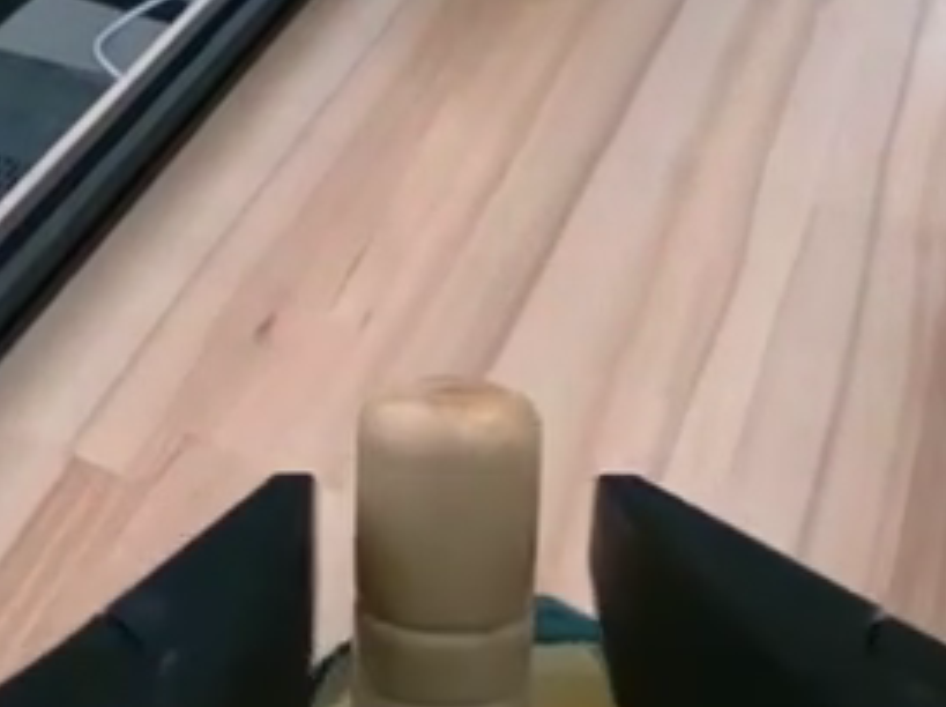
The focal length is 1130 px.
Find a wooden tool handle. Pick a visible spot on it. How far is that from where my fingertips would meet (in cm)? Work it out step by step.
Where the fingertips would meet: pixel (462, 535), depth: about 11.0 cm
Wooden tool handle: pixel (455, 431), depth: about 9.9 cm
Forward = object depth - fingertip depth = 9.9 - 11.0 = -1.1 cm
Right of the fingertips: about -0.2 cm
Down from the fingertips: about -1.1 cm
Straight-line distance = sqrt(forward^2 + right^2 + down^2) = sqrt((-1.1)^2 + (-0.2)^2 + (-1.1)^2) = 1.6 cm
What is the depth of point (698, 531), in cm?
9.0
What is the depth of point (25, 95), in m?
0.669
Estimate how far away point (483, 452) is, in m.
0.099
